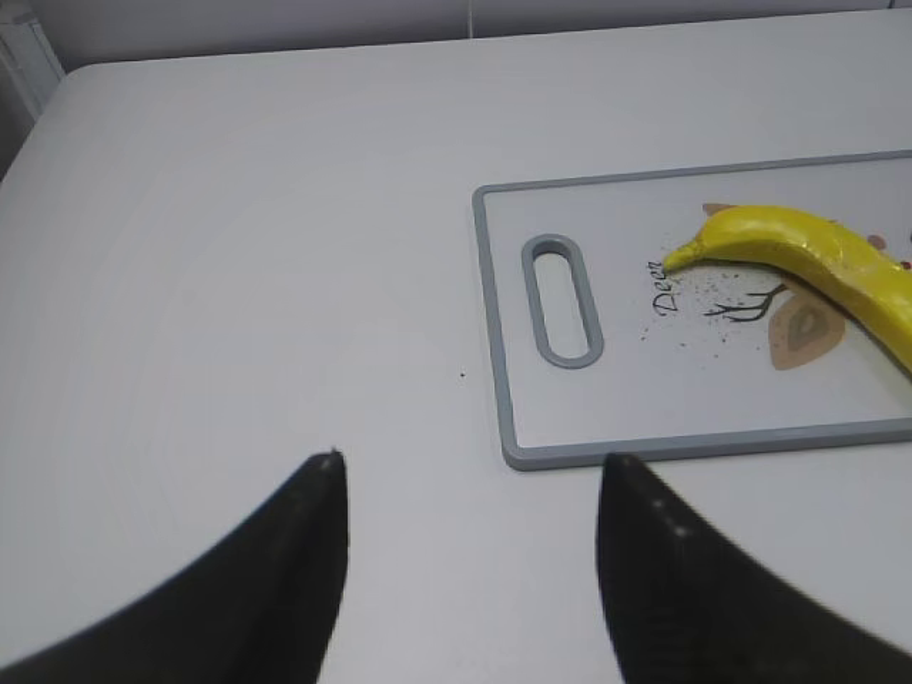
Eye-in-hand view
Prompt: Give the distance from the end effector fingertips to the cutting board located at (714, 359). (Unit: millimeters)
Response: 320 mm

